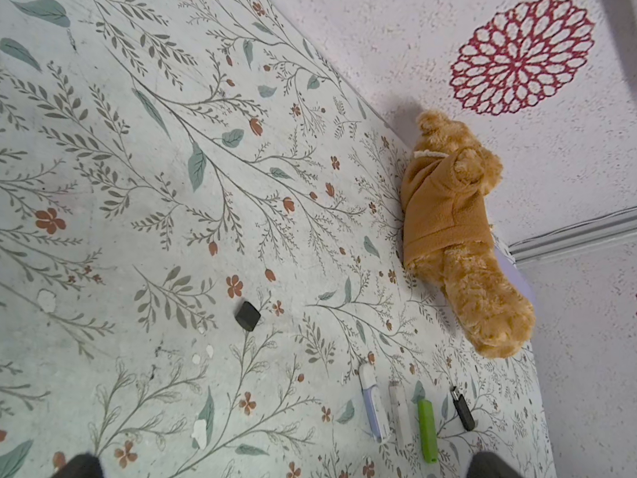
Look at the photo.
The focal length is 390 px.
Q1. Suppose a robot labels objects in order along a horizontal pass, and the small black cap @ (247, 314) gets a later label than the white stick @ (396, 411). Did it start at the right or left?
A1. Right

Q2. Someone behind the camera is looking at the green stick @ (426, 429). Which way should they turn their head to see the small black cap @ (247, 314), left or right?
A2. Left

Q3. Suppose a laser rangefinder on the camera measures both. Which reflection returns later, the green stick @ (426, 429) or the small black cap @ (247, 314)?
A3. The green stick

